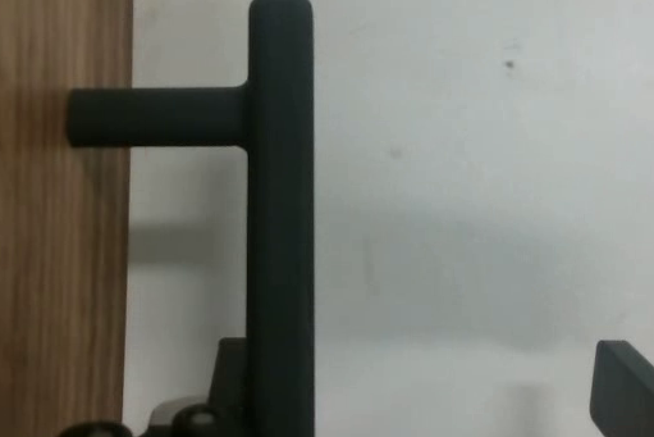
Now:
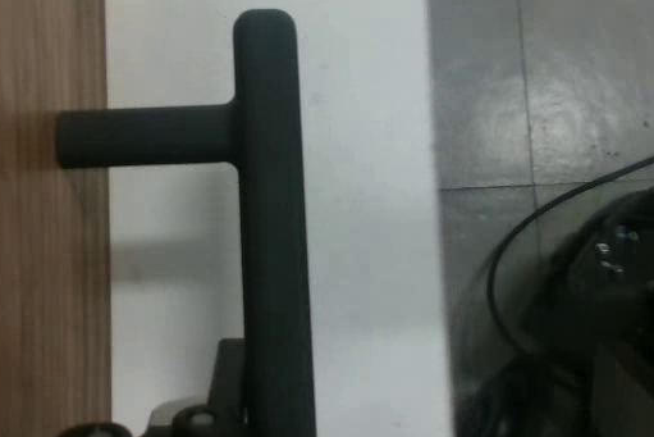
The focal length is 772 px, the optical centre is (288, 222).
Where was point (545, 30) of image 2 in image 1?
out of view
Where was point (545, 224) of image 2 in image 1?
out of view
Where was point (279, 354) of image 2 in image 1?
moved
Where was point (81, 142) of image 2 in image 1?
moved
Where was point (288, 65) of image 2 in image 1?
moved
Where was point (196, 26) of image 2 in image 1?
out of view
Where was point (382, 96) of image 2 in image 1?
out of view
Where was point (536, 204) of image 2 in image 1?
out of view
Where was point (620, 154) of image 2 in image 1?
out of view
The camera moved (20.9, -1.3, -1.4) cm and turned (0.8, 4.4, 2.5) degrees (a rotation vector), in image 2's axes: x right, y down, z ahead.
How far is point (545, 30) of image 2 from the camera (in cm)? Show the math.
In image 1: out of view, so can't triangulate
Depth ~ 84.7 cm
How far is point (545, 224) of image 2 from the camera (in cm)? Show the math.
In image 1: out of view, so can't triangulate
Depth ~ 80.8 cm
